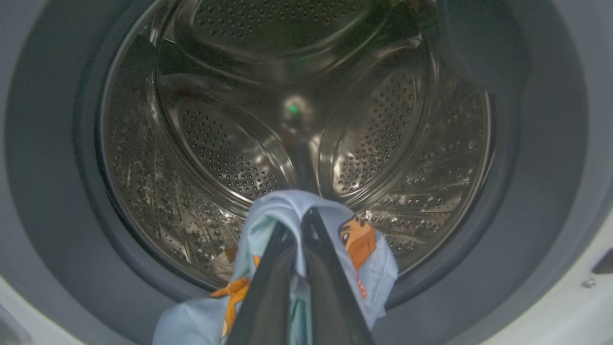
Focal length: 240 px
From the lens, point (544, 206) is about 5.0 in away.
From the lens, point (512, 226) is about 5.9 in away.
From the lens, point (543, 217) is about 5.0 in away.
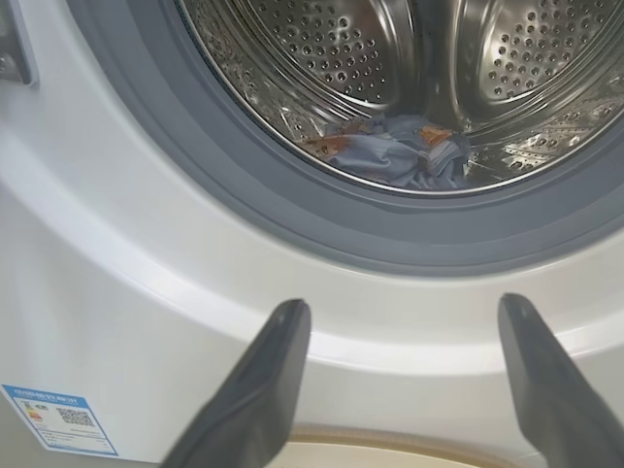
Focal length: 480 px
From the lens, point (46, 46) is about 9.5 in away.
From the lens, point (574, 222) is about 10.4 in away.
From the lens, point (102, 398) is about 15.8 in away.
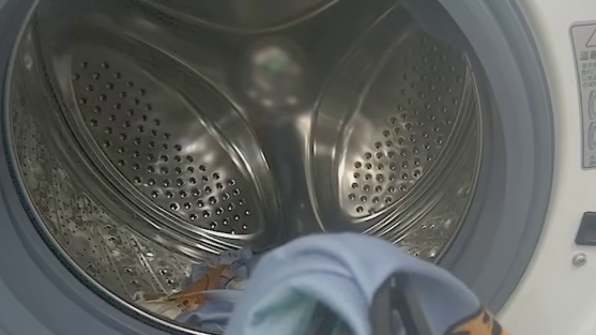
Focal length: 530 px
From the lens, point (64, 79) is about 22.4 in away.
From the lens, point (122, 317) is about 15.6 in away.
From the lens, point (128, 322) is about 15.6 in away.
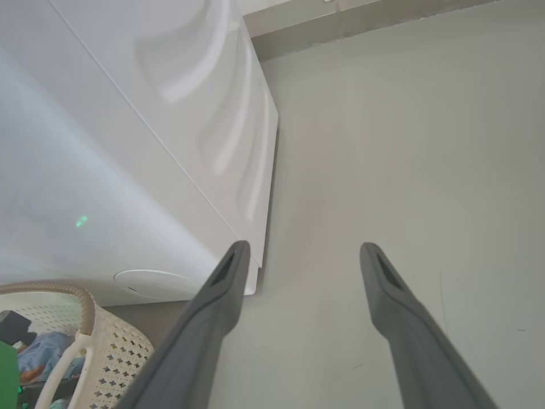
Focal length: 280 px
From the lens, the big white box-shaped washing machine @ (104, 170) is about 6.7 in away.
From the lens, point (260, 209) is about 14.8 in away.
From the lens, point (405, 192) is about 13.8 in away.
